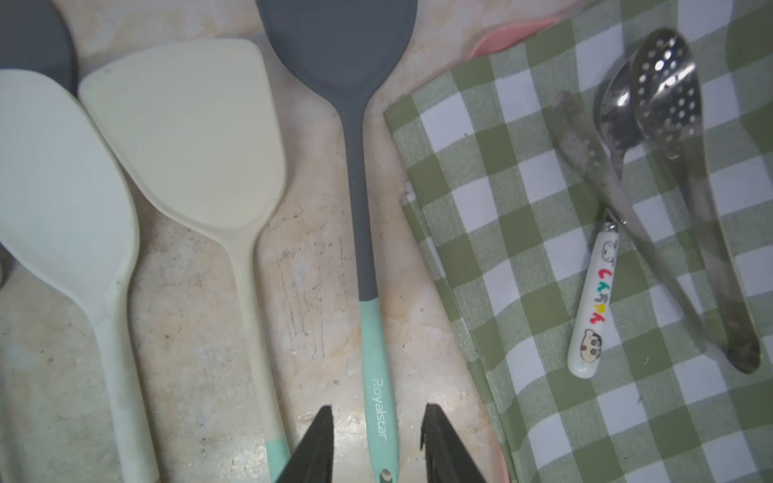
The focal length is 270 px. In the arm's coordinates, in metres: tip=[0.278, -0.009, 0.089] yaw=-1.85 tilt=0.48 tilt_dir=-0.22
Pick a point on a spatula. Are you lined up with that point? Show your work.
Spatula: pixel (68, 217)
Where the gripper would land: (386, 349)
Gap right in the image ≈ -0.176 m
Gap up in the image ≈ 0.071 m
Image right, in the arm's axes = (cos(yaw), sin(yaw)) = (cos(-1.85), sin(-1.85)) = (-0.276, -0.961)
Image up, in the arm's axes = (-sin(yaw), cos(yaw)) = (0.961, -0.276)
Move = gap right * image right + gap up * image up = -0.176 * (-0.276, -0.961) + 0.071 * (0.961, -0.276) = (0.117, 0.150) m
Goal = tip + move = (0.278, -0.009) + (0.117, 0.150) = (0.395, 0.141) m
Length of the move = sqrt(0.117^2 + 0.150^2) = 0.190 m
Lined up (within 0.02 m)? 0.190 >= 0.02, so no
